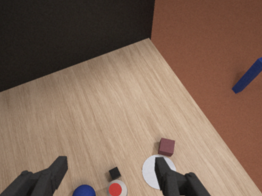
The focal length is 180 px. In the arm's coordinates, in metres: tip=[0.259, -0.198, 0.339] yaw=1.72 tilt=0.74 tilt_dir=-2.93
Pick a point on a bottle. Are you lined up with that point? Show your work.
Bottle: pixel (117, 190)
Spot straight below the gripper: (125, 187)
Error right in the picture: about -0.019 m
Error up in the picture: about -0.009 m
Picture right, in the arm's axes = (cos(yaw), sin(yaw)) = (cos(1.72), sin(1.72)) = (-0.149, 0.989)
Picture up, in the arm's axes = (-sin(yaw), cos(yaw)) = (-0.989, -0.149)
Move = error right * picture right + error up * picture up = -0.019 * (-0.149, 0.989) + (-0.009) * (-0.989, -0.149) = (0.012, -0.017) m
Goal = tip + move = (0.259, -0.198) + (0.012, -0.017) = (0.271, -0.215) m
Length of the move = sqrt(0.012^2 + (-0.017)^2) = 0.021 m
Lined up (within 0.02 m)? 0.021 >= 0.02, so no
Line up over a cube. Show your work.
Cube: pixel (114, 173)
Spot straight below the gripper: (125, 187)
Error right in the picture: about -0.035 m
Error up in the picture: about 0.044 m
Picture right, in the arm's axes = (cos(yaw), sin(yaw)) = (cos(1.72), sin(1.72)) = (-0.149, 0.989)
Picture up, in the arm's axes = (-sin(yaw), cos(yaw)) = (-0.989, -0.149)
Move = error right * picture right + error up * picture up = -0.035 * (-0.149, 0.989) + 0.044 * (-0.989, -0.149) = (-0.038, -0.041) m
Goal = tip + move = (0.259, -0.198) + (-0.038, -0.041) = (0.221, -0.239) m
Length of the move = sqrt((-0.038)^2 + (-0.041)^2) = 0.056 m
Lined up already (within 0.02 m)? 0.056 >= 0.02, so no
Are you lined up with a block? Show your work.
Block: pixel (166, 147)
Spot straight below the gripper: (125, 187)
Error right in the picture: about 0.122 m
Error up in the picture: about 0.120 m
Picture right, in the arm's axes = (cos(yaw), sin(yaw)) = (cos(1.72), sin(1.72)) = (-0.149, 0.989)
Picture up, in the arm's axes = (-sin(yaw), cos(yaw)) = (-0.989, -0.149)
Move = error right * picture right + error up * picture up = 0.122 * (-0.149, 0.989) + 0.120 * (-0.989, -0.149) = (-0.137, 0.103) m
Goal = tip + move = (0.259, -0.198) + (-0.137, 0.103) = (0.122, -0.095) m
Length of the move = sqrt((-0.137)^2 + 0.103^2) = 0.171 m
Lined up (within 0.02 m)? 0.171 >= 0.02, so no
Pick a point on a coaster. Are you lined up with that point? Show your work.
Coaster: pixel (150, 170)
Spot straight below the gripper: (125, 187)
Error right in the picture: about 0.072 m
Error up in the picture: about 0.056 m
Picture right, in the arm's axes = (cos(yaw), sin(yaw)) = (cos(1.72), sin(1.72)) = (-0.149, 0.989)
Picture up, in the arm's axes = (-sin(yaw), cos(yaw)) = (-0.989, -0.149)
Move = error right * picture right + error up * picture up = 0.072 * (-0.149, 0.989) + 0.056 * (-0.989, -0.149) = (-0.066, 0.063) m
Goal = tip + move = (0.259, -0.198) + (-0.066, 0.063) = (0.193, -0.135) m
Length of the move = sqrt((-0.066)^2 + 0.063^2) = 0.091 m
Lined up (within 0.02 m)? 0.091 >= 0.02, so no
